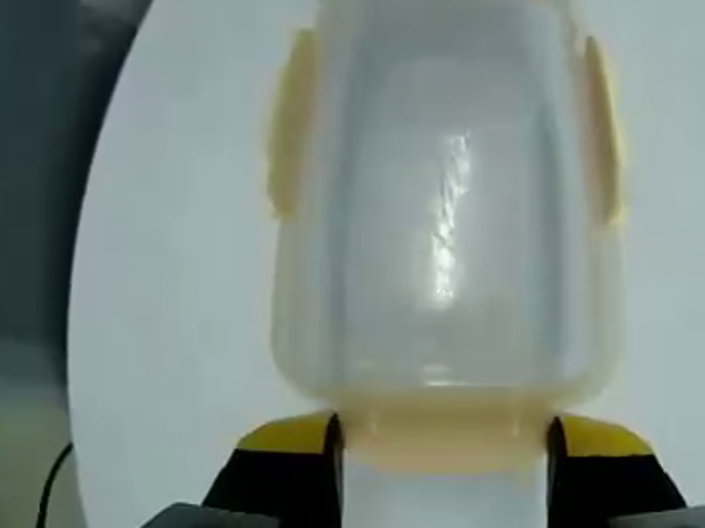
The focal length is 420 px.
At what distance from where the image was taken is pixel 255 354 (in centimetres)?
19.9

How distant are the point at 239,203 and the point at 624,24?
0.255m

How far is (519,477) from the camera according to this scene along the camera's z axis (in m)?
0.165

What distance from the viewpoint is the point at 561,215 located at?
0.180 meters

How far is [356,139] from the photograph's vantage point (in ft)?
0.673

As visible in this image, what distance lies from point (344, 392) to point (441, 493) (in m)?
0.066

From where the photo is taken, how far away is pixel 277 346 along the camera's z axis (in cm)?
19.8

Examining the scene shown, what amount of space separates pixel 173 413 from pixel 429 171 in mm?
184

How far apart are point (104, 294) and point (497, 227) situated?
0.226 metres

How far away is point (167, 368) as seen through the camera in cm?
20.8

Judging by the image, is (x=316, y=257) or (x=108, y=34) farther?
(x=108, y=34)

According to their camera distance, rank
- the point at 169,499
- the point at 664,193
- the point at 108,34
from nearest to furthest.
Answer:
the point at 664,193 < the point at 169,499 < the point at 108,34

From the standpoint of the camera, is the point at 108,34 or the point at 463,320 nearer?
the point at 463,320

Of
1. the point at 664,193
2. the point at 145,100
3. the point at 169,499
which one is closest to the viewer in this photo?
the point at 664,193

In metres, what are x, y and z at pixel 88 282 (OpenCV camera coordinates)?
(-0.169, 0.015, 0.229)

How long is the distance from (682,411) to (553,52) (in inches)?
8.17

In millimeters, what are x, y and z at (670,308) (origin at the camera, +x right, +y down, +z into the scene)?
(152, 25, 162)

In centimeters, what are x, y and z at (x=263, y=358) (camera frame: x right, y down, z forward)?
(-4.4, 4.5, 19.8)

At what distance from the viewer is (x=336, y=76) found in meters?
0.213

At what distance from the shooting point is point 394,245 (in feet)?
0.632

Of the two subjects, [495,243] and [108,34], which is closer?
[495,243]

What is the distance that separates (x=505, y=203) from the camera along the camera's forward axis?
185mm

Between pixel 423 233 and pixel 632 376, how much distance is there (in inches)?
4.82
